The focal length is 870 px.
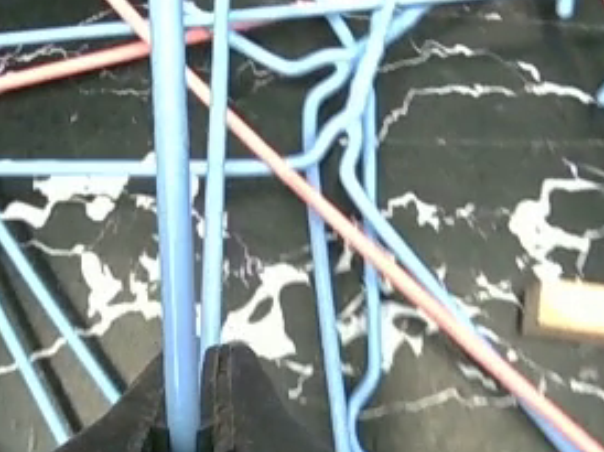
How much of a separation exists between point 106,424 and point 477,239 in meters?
0.170

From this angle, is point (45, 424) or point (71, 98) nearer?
point (45, 424)

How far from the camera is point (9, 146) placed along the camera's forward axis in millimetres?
270

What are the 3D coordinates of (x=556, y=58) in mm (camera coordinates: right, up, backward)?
(75, 49, -263)

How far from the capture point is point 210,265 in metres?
0.252

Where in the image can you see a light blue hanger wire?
(179, 58)

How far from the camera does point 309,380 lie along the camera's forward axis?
247 millimetres

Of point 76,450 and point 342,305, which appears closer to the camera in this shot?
point 76,450

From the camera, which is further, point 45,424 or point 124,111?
point 124,111

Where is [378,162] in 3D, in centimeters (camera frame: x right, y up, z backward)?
(2.2, 1.9, -26.0)

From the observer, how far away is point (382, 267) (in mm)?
225

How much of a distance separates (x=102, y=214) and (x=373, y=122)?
8.6 centimetres

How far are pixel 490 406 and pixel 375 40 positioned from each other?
10.6cm

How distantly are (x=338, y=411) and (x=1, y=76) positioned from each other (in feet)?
0.484

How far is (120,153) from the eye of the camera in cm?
26.7

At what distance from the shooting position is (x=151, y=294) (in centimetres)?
25.6

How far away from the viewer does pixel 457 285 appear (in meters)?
0.250

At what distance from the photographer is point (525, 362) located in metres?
0.244
